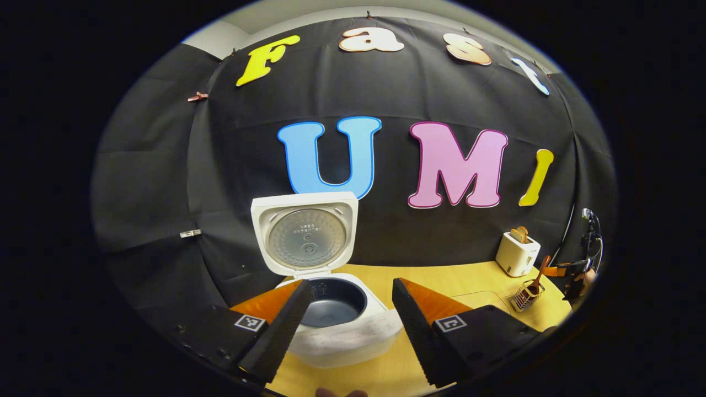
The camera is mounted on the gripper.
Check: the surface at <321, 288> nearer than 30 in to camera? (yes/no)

Yes

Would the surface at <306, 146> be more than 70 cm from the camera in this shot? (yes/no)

No

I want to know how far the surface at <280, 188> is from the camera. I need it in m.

Close to 0.575 m.

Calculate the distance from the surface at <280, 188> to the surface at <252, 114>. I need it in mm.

~345 mm

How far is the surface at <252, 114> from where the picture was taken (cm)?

50.0 cm.

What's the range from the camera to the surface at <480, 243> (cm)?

The depth is 52.9 cm.

